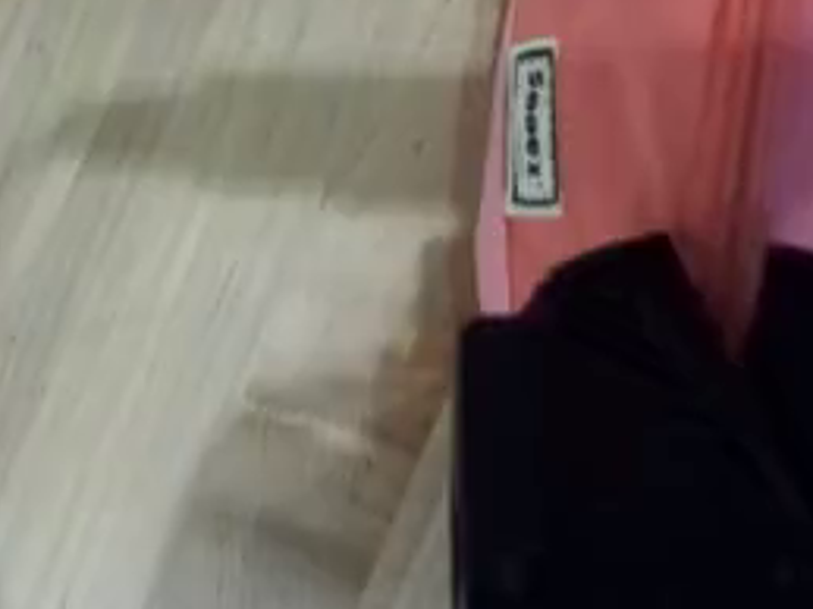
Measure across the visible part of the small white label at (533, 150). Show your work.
Physical span ≈ 3.5 cm
Edge pixels: (533, 42), (533, 215)
Span in the image = 215 - 42 = 173 px
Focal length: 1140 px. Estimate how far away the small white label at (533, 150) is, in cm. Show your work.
Depth = focal length · physical span / span in the image = 1140 · 3.5 / 173 = 23.1 cm
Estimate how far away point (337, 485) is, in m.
0.279
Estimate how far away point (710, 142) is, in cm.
19.6
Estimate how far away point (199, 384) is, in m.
0.280
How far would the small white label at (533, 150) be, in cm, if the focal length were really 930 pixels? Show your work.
Depth = focal length · physical span / span in the image = 930 · 3.5 / 173 = 18.8 cm
